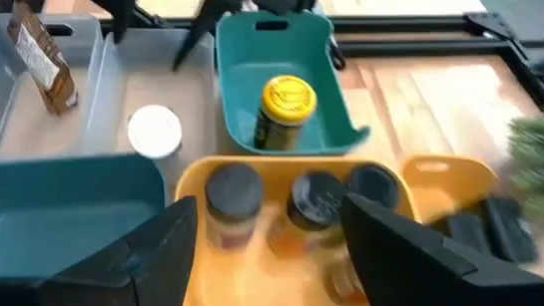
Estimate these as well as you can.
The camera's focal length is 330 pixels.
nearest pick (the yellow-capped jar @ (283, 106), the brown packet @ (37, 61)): The yellow-capped jar
